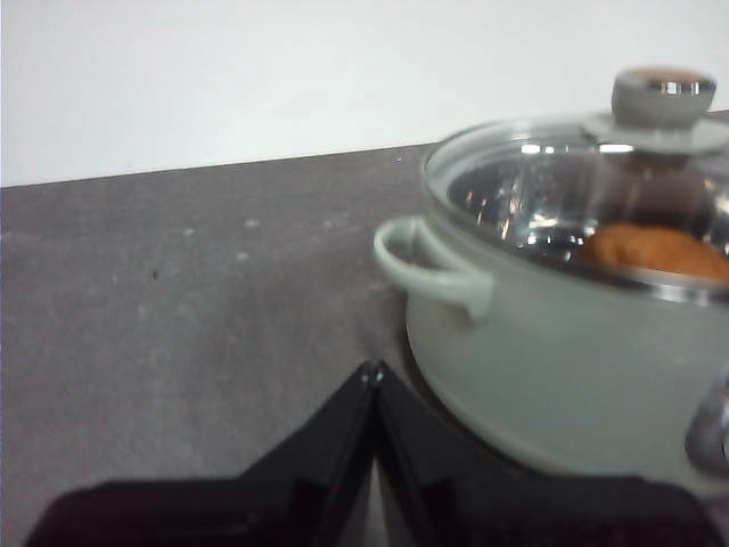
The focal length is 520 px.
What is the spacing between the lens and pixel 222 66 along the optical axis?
0.66 metres

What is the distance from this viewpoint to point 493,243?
0.23 meters

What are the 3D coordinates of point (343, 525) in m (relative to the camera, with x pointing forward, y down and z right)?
(0.088, 0.043, -0.005)

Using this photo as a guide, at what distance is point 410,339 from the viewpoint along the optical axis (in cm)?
33.0

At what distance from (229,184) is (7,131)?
0.887ft

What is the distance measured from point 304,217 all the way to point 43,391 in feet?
0.99

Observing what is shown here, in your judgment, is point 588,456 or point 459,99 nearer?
point 588,456

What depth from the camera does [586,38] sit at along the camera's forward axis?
762 millimetres

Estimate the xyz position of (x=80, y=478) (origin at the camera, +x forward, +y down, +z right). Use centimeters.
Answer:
(28.4, 11.2, -16.0)

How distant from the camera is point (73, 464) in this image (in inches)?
11.52

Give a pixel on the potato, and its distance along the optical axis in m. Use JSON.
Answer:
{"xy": [657, 248], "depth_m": 0.284}

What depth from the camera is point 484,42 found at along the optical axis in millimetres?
729

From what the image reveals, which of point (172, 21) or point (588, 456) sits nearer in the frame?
point (588, 456)

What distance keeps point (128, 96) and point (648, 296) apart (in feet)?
2.12

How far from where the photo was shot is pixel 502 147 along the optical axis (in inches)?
14.43

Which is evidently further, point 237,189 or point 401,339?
point 237,189

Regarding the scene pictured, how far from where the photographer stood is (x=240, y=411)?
32.6cm

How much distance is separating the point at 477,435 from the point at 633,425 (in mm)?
106
